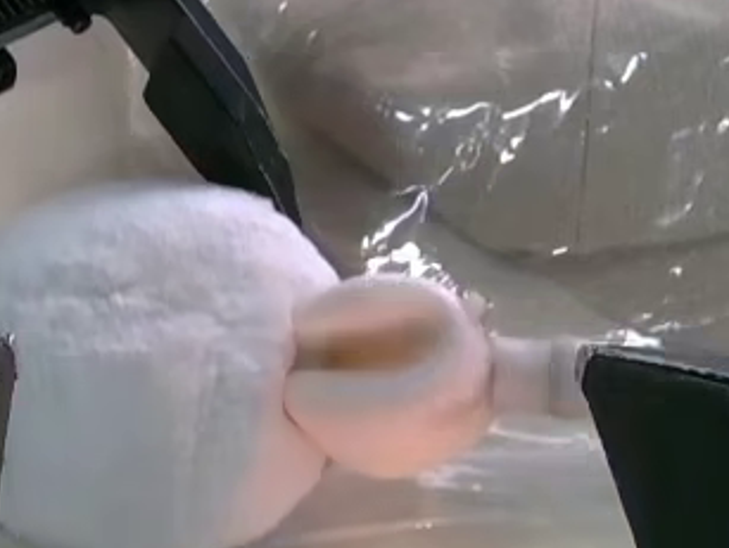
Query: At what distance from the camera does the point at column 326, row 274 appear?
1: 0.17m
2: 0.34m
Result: 1
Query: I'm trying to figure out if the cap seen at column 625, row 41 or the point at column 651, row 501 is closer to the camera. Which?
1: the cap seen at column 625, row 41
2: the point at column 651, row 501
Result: 2
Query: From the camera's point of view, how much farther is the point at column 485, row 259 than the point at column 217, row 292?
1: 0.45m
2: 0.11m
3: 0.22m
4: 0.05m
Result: 4
